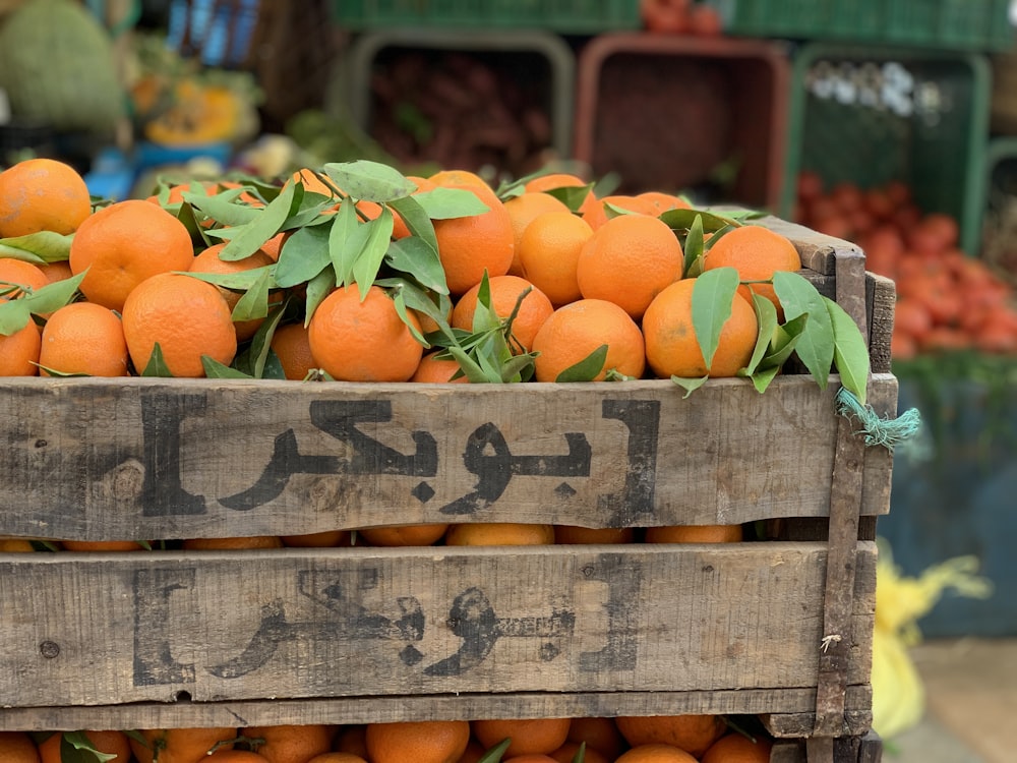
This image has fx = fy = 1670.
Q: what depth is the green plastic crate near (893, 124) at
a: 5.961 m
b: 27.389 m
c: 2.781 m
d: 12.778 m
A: c
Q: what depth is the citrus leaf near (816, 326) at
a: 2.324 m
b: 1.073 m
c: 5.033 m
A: b
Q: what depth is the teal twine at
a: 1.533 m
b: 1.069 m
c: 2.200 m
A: b
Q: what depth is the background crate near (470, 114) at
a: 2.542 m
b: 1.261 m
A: a
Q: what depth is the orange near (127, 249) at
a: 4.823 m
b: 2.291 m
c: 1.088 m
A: c
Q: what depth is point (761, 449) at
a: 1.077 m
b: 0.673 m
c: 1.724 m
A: a
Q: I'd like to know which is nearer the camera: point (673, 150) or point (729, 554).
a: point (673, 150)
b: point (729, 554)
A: b
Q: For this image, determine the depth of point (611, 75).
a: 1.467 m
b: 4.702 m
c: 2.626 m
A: c
